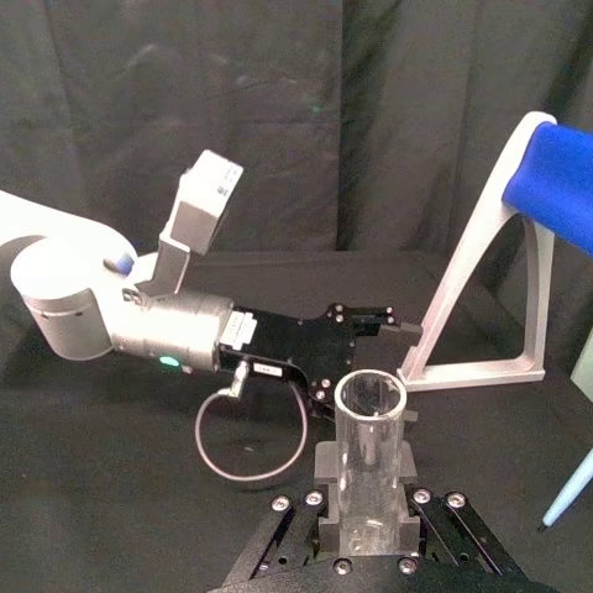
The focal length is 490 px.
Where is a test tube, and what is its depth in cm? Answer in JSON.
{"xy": [370, 395], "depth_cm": 13.3}
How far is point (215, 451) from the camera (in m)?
0.415
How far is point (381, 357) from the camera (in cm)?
55.5
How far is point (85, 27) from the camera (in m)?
0.621
